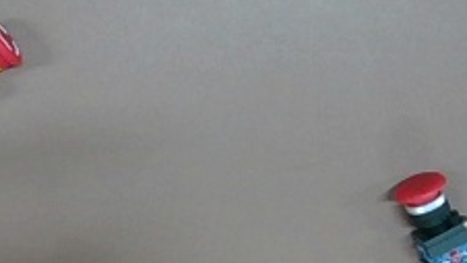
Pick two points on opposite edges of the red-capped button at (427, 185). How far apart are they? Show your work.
Actual span ≈ 3.6 cm
Endpoints: (398, 200), (444, 177)
Span in the image = √((444 − 398)² + (200 − 177)²) = 51 px
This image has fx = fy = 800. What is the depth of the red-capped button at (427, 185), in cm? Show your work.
Distance = focal length × actual span / span in the image = 800 × 3.6 / 51 = 56.5 cm
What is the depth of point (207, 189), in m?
0.588
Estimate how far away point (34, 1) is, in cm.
55.9
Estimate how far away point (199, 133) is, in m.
0.580
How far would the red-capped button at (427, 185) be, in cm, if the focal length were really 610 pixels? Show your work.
Distance = focal length × actual span / span in the image = 610 × 3.6 / 51 = 43.1 cm
